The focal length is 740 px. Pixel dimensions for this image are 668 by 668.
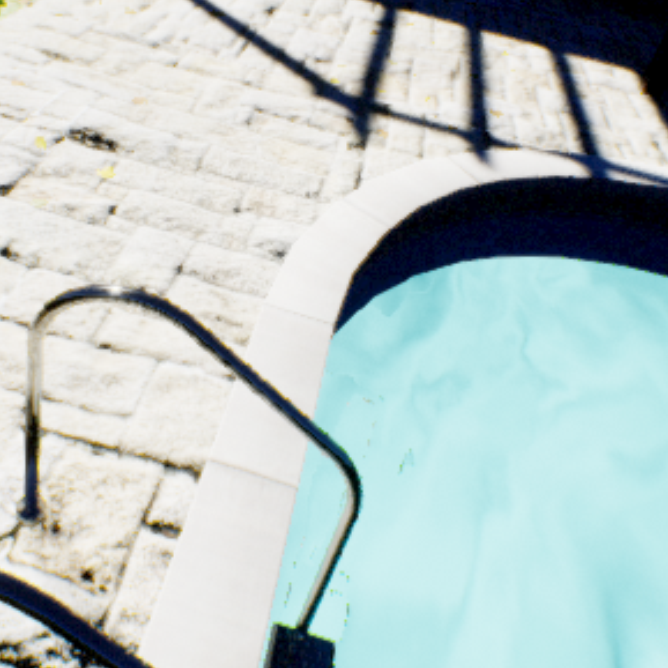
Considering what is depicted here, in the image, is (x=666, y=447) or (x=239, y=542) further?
(x=666, y=447)

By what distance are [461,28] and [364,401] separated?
3672 mm

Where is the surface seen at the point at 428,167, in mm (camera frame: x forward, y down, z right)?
(4371, -1008, 553)

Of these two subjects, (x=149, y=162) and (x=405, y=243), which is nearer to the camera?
(x=149, y=162)

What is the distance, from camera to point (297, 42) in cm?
551

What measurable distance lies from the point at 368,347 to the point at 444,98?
1958 mm

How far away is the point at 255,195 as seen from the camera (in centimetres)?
377

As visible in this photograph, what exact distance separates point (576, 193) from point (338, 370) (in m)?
1.97

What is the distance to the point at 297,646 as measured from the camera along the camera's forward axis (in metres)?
2.29

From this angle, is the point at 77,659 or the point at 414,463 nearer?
the point at 77,659

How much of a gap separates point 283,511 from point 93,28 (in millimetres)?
3928

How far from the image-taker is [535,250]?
525 centimetres

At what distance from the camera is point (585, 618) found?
5555 mm

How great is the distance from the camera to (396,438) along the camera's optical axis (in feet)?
20.6

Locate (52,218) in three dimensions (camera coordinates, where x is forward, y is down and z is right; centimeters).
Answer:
(322, -53, -129)

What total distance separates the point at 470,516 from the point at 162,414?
3.80 m

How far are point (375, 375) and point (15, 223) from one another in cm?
289

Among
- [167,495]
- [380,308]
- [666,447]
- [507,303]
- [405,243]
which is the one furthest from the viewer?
[666,447]

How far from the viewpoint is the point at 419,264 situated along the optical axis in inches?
185

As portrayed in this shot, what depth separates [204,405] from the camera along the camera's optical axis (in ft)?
8.81

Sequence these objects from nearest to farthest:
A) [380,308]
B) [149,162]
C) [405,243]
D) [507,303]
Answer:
[149,162] → [405,243] → [380,308] → [507,303]

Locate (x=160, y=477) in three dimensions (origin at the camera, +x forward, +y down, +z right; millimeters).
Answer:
(2430, 444, -566)

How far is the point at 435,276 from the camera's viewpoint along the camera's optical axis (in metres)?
4.93
